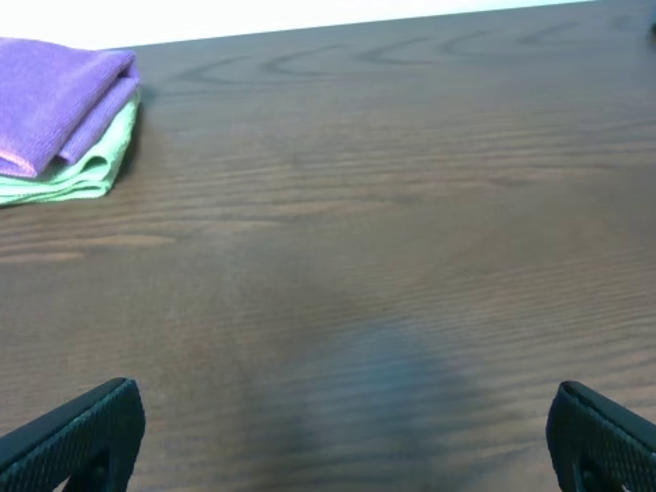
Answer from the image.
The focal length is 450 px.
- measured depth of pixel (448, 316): 10.3 inches
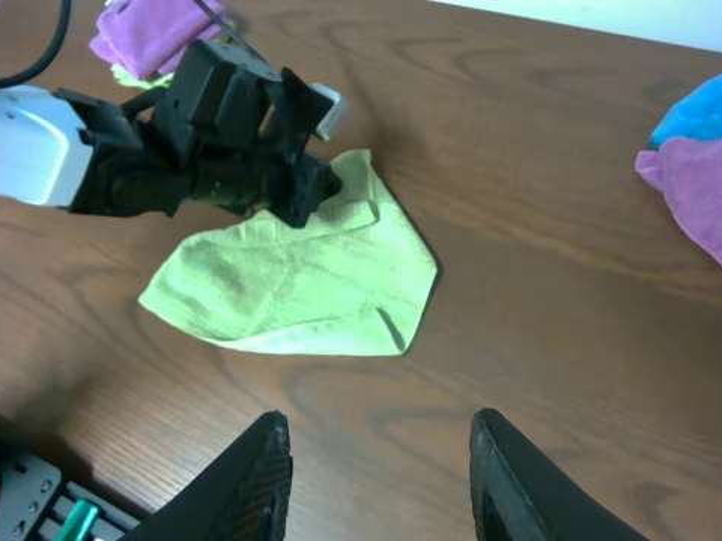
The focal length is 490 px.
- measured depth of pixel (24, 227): 24.6 inches
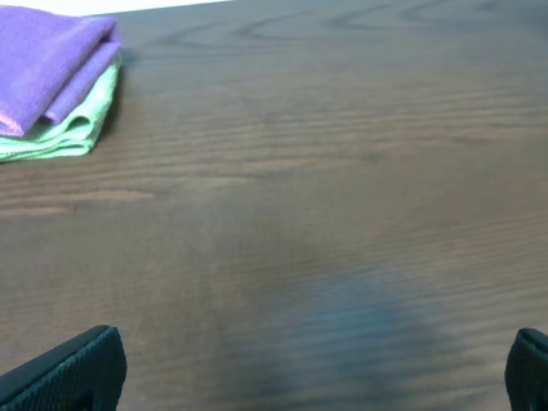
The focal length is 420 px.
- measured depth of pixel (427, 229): 10.9 inches
